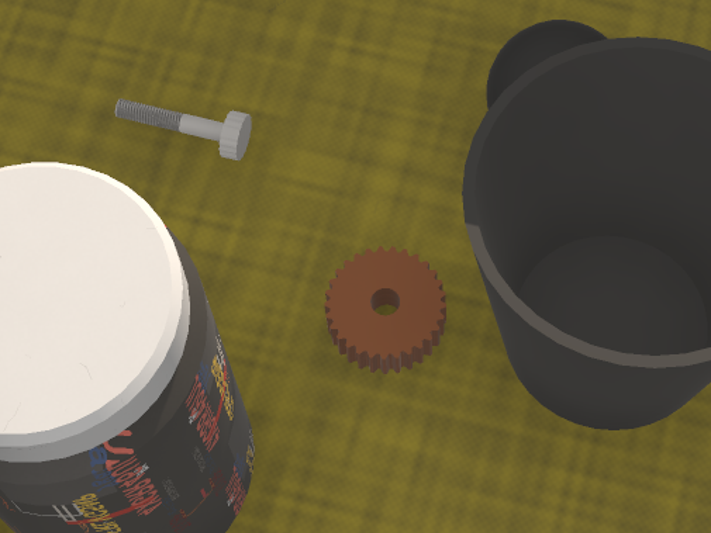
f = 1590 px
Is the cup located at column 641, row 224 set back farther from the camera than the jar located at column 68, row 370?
Yes
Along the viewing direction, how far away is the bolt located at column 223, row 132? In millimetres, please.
Roughly 475 mm
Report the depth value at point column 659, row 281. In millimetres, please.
Roughly 460 mm
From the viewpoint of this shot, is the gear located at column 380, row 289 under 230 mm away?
No
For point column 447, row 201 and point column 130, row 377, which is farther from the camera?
Point column 447, row 201
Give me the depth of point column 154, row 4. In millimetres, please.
Roughly 510 mm
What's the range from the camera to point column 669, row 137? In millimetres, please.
Roughly 421 mm
